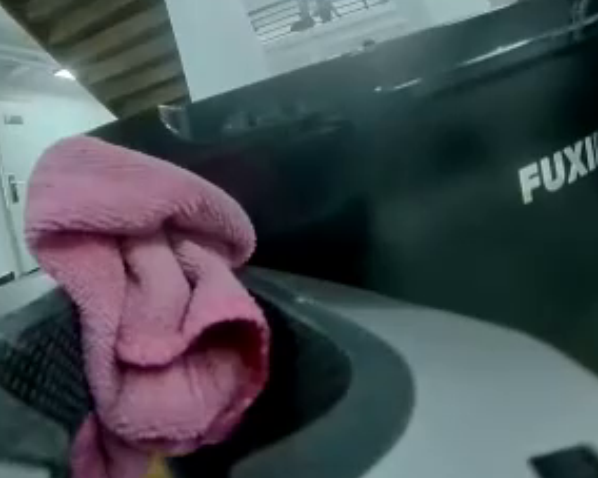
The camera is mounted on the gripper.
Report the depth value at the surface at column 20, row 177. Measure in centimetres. 256.0 centimetres, roughly.
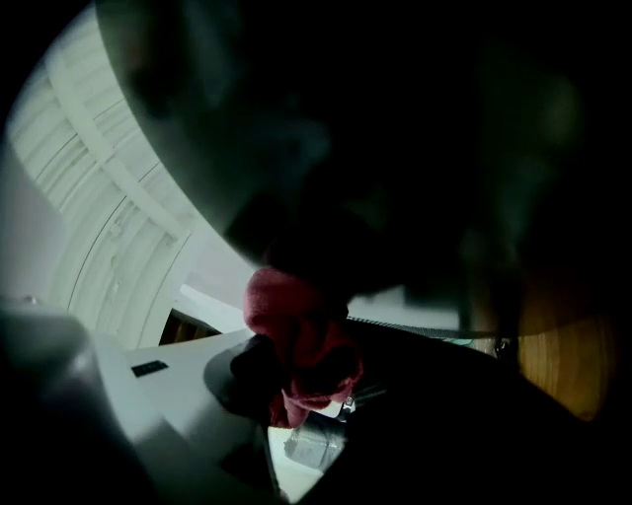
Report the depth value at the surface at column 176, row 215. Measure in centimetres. 123.5 centimetres, roughly.
